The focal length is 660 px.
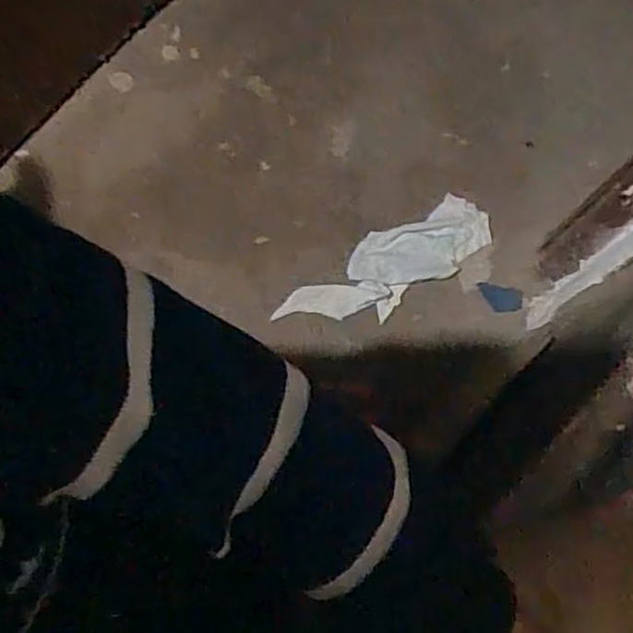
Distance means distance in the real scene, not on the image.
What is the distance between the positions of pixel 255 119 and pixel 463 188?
0.37 metres

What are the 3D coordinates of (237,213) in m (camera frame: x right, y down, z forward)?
(-0.131, -0.170, 1.092)

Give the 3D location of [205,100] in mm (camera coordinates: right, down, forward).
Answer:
(-190, -370, 1128)

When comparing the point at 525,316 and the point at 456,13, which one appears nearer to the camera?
the point at 525,316

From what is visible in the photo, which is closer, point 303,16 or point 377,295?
point 377,295

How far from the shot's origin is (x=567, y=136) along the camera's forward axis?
1.08 metres

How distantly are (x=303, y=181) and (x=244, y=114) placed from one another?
0.504ft

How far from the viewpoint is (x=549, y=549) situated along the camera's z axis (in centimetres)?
38.0

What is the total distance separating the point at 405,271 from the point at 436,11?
1.633 ft

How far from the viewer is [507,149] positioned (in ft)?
3.59

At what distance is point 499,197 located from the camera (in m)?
1.07

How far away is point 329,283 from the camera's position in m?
1.05

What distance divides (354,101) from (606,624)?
94.5 cm

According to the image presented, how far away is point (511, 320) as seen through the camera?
40.97 inches

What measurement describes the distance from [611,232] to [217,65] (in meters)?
0.71

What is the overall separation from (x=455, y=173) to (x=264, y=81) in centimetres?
36.0

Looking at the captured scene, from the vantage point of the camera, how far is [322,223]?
1088 millimetres

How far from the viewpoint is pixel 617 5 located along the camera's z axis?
1150 mm

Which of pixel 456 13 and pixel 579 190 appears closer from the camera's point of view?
pixel 579 190

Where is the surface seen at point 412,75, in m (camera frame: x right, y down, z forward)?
(0.168, -0.420, 1.148)

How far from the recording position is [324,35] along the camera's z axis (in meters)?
1.16
